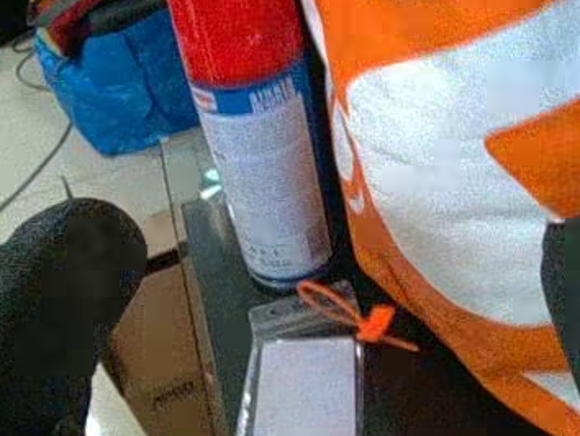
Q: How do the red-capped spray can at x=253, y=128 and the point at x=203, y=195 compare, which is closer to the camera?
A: red-capped spray can at x=253, y=128
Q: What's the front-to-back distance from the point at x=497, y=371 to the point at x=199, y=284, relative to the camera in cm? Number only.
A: 14.7
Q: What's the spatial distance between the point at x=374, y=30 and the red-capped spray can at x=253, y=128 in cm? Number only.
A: 11.0
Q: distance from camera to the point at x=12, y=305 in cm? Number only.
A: 7.0
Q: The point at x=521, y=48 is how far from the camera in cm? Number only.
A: 18.3
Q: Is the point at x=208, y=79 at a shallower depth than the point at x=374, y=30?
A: No.
